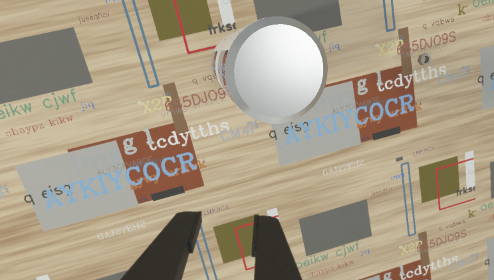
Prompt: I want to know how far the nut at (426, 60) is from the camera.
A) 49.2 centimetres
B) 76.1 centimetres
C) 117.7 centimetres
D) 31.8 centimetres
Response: D

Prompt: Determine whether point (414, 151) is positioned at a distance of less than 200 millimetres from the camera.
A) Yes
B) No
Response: B

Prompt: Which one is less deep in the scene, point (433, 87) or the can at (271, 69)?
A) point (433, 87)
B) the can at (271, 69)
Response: B

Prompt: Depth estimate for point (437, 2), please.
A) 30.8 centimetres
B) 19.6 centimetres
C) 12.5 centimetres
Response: A

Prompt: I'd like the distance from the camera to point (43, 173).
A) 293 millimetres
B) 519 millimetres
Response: A

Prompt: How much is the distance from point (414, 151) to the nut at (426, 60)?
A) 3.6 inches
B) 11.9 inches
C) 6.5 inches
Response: A

